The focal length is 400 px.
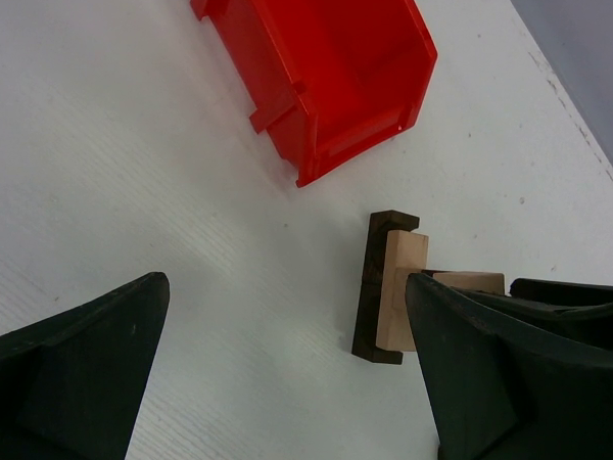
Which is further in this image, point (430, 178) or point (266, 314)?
point (430, 178)

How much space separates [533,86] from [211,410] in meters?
0.477

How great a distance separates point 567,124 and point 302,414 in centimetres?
45.6

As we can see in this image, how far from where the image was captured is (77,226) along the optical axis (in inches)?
9.69

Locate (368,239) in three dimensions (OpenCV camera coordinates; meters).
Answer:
(0.053, 0.008, 0.340)

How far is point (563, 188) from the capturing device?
1.545 ft

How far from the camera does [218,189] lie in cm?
28.7

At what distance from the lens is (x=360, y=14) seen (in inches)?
12.15

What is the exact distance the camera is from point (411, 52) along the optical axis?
0.292 m

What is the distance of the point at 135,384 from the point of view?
0.122 meters

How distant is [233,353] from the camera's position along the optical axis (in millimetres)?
284

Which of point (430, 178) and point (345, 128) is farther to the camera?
point (430, 178)

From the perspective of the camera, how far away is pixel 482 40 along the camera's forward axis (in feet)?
1.395

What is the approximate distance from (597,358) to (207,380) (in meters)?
0.253

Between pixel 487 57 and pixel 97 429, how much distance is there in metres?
0.473

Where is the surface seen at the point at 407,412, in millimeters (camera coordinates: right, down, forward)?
(90, 164, 354)

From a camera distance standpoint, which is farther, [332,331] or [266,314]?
[332,331]

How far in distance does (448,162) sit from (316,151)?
0.178 m

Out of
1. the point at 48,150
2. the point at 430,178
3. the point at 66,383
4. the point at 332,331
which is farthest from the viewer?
the point at 430,178

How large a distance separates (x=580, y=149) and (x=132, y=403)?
0.564 m

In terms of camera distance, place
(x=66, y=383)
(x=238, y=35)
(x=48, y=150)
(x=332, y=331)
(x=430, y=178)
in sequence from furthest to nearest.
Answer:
(x=430, y=178), (x=332, y=331), (x=238, y=35), (x=48, y=150), (x=66, y=383)

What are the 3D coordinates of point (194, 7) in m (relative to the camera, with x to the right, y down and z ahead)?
(-0.080, -0.159, 0.285)

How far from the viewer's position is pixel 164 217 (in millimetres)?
270
